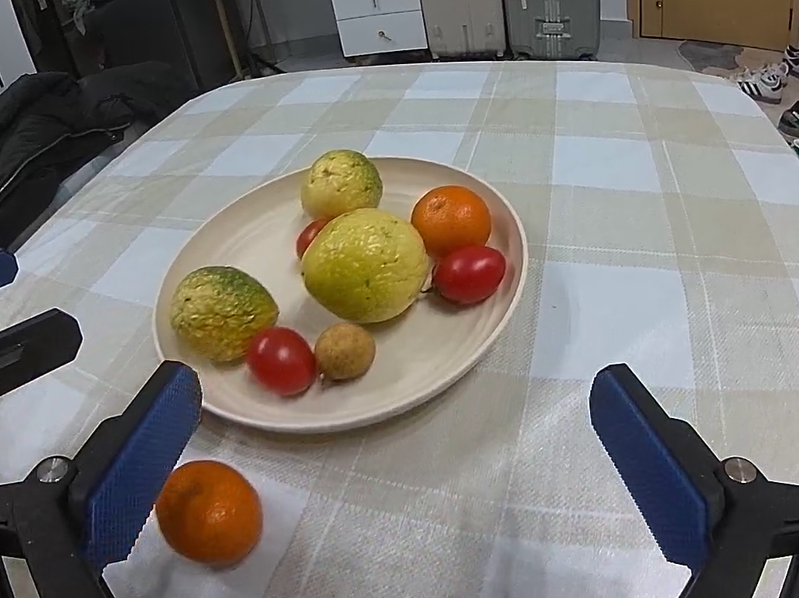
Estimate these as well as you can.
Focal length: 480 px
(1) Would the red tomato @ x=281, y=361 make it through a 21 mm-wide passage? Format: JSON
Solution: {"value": false}
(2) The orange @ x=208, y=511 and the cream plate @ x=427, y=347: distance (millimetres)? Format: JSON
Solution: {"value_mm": 121}
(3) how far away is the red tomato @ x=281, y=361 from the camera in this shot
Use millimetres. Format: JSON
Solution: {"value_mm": 192}
